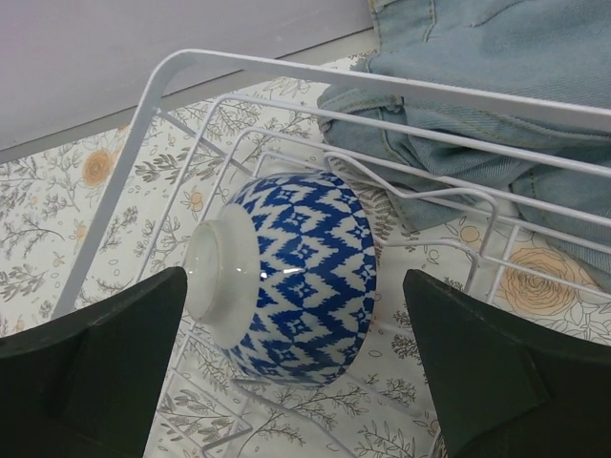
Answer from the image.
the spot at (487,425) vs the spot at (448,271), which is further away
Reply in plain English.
My answer is the spot at (448,271).
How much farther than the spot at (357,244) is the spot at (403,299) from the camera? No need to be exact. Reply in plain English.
8 cm, approximately.
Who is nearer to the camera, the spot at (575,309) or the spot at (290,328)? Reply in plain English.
It's the spot at (290,328).
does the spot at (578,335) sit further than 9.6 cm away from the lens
yes
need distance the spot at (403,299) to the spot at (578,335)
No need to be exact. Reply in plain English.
The distance is about 9 cm.
